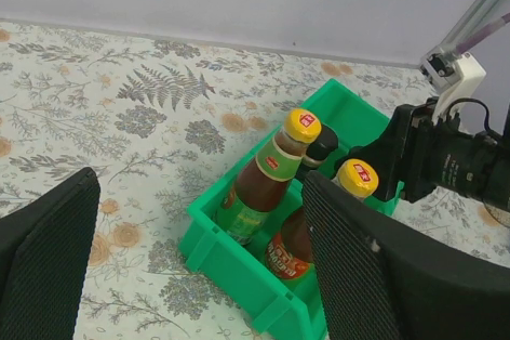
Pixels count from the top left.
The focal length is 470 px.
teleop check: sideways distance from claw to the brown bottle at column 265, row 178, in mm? Right 56 mm.
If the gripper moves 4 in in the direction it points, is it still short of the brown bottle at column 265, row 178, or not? Yes.
